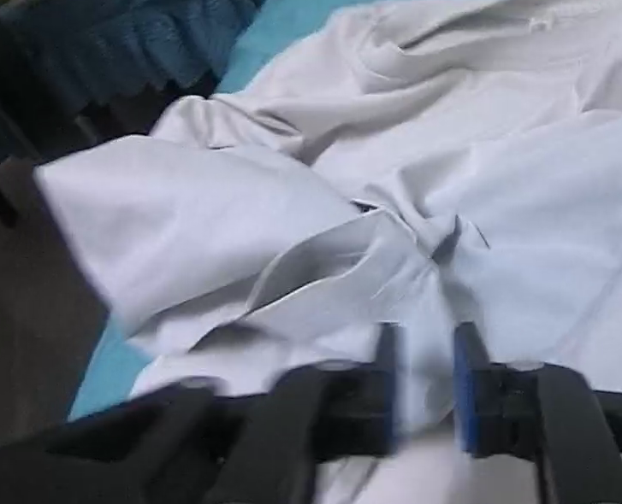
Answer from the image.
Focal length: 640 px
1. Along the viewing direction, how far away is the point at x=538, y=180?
20.3 cm
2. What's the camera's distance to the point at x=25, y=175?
145.6 cm
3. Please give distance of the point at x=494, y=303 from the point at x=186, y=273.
10.0 cm
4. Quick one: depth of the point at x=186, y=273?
20.9 cm
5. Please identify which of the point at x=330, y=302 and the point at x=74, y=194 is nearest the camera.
The point at x=330, y=302
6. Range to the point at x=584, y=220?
20.0 cm
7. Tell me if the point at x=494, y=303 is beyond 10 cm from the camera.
Yes
